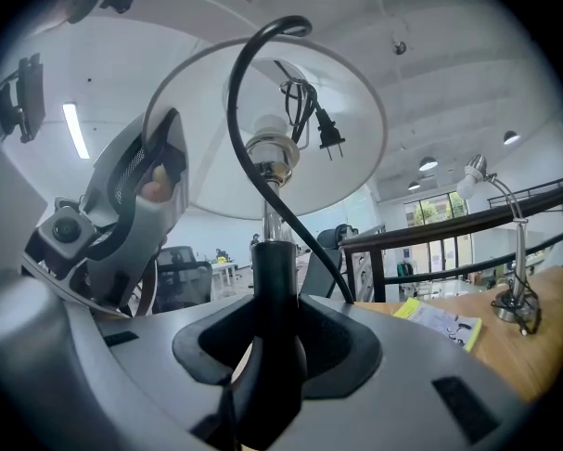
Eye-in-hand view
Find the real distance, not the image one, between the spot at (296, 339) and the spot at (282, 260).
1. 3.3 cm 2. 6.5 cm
2. 6.5 cm
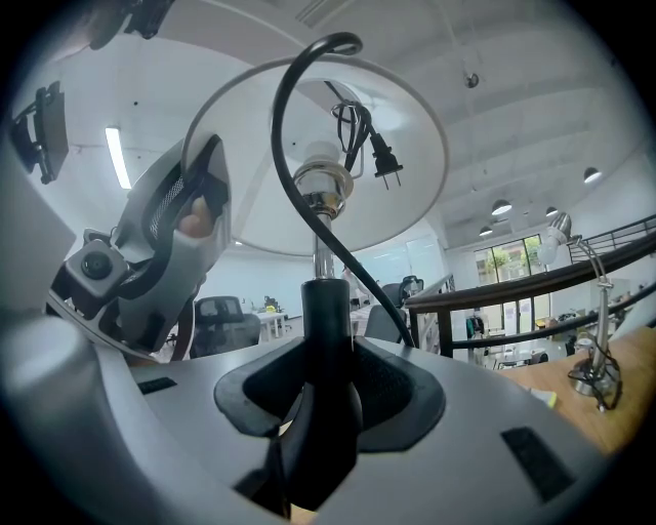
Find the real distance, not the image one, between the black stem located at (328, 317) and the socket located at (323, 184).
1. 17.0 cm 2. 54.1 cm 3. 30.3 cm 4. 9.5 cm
4. 9.5 cm
